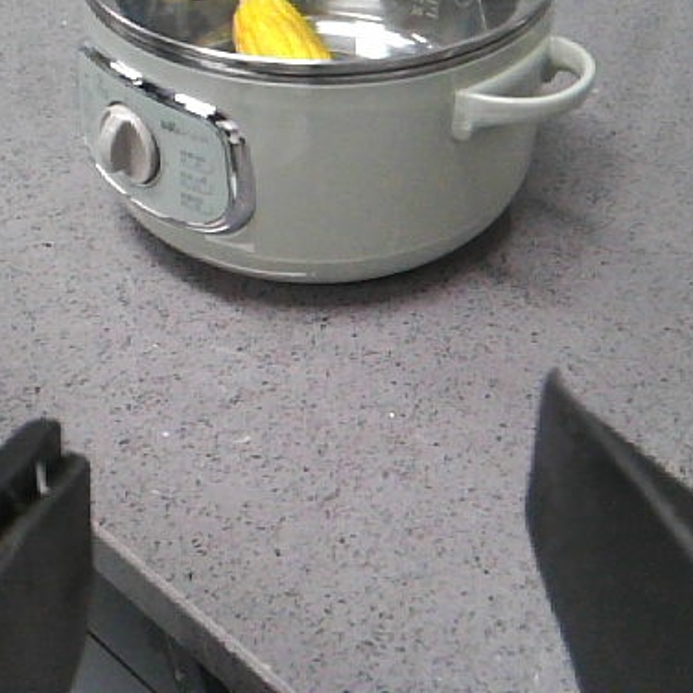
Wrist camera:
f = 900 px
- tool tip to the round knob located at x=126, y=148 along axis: 30.9 cm.
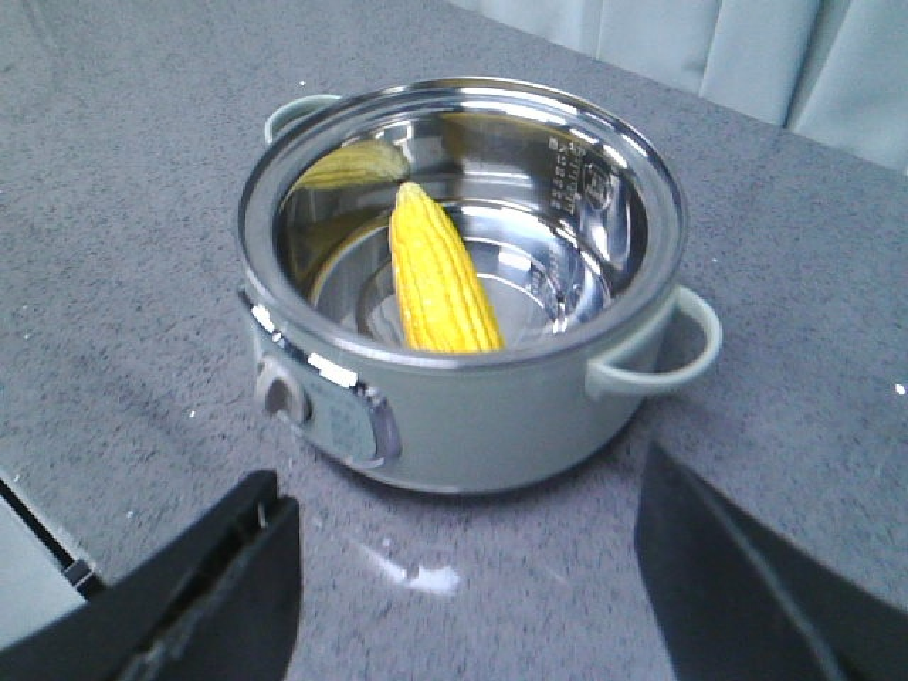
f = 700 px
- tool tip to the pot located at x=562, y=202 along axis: 36.3 cm.
